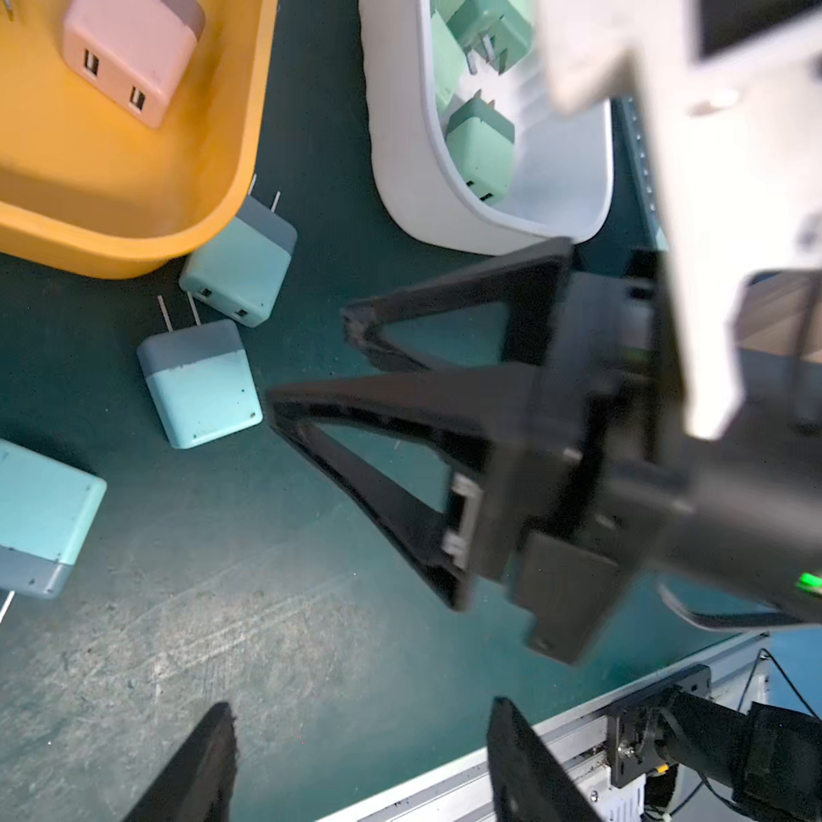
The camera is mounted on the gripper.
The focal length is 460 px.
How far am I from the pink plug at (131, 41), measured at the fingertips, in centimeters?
22.8 cm.

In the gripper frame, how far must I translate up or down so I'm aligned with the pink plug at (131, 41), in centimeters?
Up 13.6 cm.

